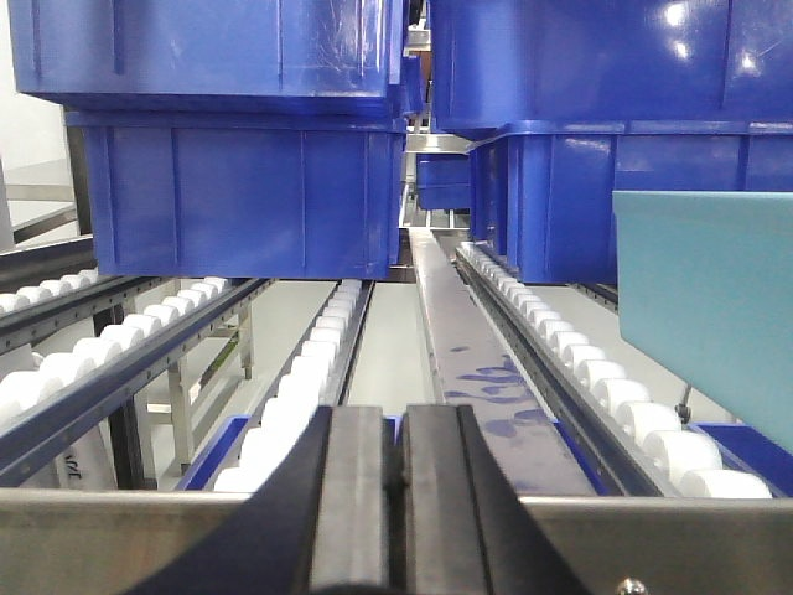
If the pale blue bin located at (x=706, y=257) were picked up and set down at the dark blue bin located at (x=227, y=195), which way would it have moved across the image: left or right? left
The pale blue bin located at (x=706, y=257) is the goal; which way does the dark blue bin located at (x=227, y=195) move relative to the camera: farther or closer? closer
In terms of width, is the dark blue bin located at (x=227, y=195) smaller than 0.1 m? No.
